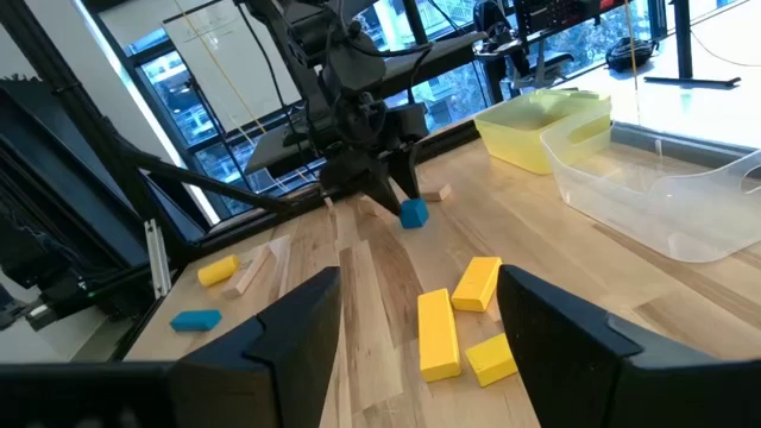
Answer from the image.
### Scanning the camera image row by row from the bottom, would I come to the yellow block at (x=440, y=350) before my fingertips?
Yes.

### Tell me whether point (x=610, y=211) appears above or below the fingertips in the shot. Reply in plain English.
In the shot, point (x=610, y=211) is above the fingertips.

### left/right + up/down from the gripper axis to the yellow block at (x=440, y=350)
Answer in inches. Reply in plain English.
To line the gripper up with the yellow block at (x=440, y=350) in its own frame, it should move 1.2 in to the right and 5.8 in down.

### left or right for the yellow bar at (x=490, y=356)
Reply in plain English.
Horizontally, the yellow bar at (x=490, y=356) is offset from the gripper to the right.

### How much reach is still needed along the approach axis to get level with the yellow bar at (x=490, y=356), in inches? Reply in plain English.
Measured along the approach axis, the fingertips are short of the yellow bar at (x=490, y=356) by 4.8 in.

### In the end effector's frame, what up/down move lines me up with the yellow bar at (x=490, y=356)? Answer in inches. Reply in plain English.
In the end effector's frame, the vertical correction needed to align with the yellow bar at (x=490, y=356) is 5.2 in down.

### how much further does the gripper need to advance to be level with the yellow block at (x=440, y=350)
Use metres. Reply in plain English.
Moving straight along its axis, the tool tip reaches the level of the yellow block at (x=440, y=350) after 0.147 m.

